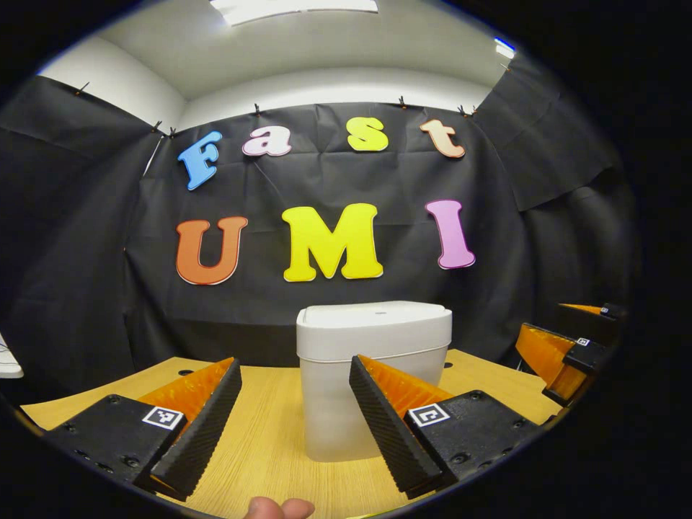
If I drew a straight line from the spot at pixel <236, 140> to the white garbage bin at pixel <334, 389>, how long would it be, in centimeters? 111.3 cm
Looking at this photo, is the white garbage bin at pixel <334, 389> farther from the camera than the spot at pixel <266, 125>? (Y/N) N
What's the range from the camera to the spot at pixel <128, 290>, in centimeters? 59.6 cm
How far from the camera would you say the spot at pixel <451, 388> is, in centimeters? 43.6 cm
